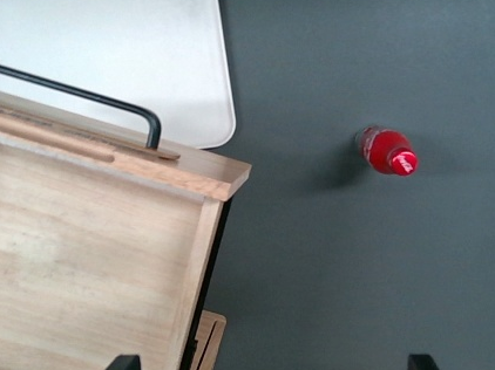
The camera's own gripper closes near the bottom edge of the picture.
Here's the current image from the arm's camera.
Prompt: How far must the jaws travel forward to reach the level of the red bottle? Give it in millimetres.
Response: 357 mm

Prompt: How much should the claw move across and up or down to aim at the red bottle? Give it in millimetres.
Response: right: 103 mm, up: 74 mm

